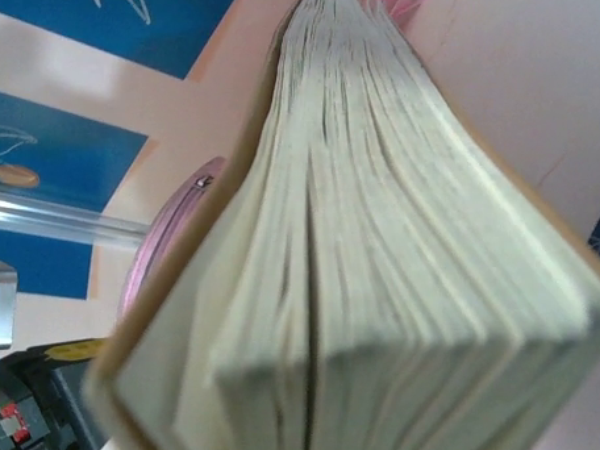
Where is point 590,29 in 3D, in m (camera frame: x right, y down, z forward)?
(0.181, -0.122, 0.313)

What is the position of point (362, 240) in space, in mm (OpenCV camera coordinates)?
(8, 2, 62)

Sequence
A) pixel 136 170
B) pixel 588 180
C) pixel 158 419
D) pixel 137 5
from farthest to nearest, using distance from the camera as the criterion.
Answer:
1. pixel 136 170
2. pixel 137 5
3. pixel 588 180
4. pixel 158 419

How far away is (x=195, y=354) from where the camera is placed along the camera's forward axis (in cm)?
5.5

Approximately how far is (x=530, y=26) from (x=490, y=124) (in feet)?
0.23

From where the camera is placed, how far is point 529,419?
5.9 centimetres

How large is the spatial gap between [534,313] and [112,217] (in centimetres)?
91.1

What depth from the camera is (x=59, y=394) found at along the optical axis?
28.6 cm

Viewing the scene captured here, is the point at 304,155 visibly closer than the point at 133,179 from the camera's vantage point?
Yes

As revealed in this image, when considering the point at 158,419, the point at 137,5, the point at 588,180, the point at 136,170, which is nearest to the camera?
the point at 158,419

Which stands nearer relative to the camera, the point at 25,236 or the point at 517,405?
the point at 517,405

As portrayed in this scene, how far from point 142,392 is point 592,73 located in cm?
33.6

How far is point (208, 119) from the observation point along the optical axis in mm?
672

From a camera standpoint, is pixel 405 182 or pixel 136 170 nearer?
pixel 405 182

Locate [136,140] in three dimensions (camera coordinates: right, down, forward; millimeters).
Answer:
(-218, -113, 711)

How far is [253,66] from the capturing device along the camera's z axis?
0.59 metres

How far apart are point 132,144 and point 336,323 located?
71.1cm

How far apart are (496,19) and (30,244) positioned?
760 millimetres

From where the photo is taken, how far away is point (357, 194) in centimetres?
6.7

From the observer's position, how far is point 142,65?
58.9 cm

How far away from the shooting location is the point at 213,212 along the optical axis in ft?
0.22

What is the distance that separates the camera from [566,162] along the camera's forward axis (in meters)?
0.31

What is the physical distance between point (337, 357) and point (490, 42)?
0.39 meters
